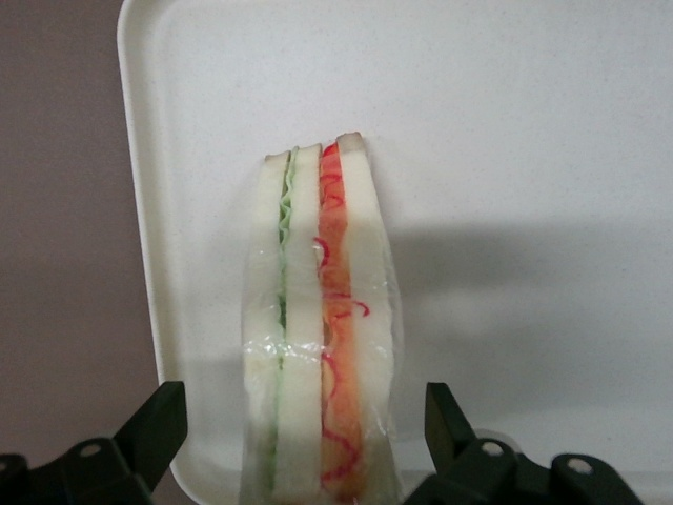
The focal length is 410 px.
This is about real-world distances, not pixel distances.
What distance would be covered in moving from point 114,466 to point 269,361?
4.7cm

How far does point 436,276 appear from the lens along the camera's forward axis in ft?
0.655

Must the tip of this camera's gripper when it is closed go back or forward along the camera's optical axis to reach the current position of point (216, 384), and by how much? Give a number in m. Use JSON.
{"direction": "forward", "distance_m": 0.051}

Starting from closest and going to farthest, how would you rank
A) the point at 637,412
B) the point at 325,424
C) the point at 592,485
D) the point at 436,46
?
the point at 592,485 → the point at 325,424 → the point at 436,46 → the point at 637,412

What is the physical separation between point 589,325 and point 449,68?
0.141m

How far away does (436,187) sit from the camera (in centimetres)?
19.2

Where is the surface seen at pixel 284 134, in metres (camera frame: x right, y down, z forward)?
(-0.026, -0.058, 0.190)

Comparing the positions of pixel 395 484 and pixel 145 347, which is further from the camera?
pixel 145 347

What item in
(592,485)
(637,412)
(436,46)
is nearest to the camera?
(592,485)

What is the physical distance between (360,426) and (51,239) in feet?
0.612

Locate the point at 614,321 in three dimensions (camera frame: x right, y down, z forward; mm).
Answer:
(136, 31, 201)

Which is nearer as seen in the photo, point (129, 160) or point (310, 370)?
point (310, 370)

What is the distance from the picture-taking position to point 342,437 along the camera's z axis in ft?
0.375

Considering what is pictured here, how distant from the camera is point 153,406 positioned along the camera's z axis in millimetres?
127

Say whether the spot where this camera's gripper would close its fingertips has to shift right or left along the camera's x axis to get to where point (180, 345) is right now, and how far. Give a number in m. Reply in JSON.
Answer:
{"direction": "left", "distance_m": 0.070}

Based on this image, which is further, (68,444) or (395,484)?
(68,444)

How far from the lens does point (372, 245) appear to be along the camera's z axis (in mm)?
148

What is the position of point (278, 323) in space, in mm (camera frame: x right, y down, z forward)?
(-20, 21, 131)

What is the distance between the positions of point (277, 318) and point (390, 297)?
0.126ft

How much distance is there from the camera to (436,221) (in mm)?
195

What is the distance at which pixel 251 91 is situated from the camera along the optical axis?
187mm

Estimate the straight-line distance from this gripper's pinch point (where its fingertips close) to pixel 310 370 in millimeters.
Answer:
45

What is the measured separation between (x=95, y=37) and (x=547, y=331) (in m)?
0.258

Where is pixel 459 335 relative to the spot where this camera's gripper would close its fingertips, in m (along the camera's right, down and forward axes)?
(0.072, -0.014, 0.041)

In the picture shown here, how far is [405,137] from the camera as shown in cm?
18.8

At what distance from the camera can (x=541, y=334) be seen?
0.203 metres

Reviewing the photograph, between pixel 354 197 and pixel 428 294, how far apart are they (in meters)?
0.069
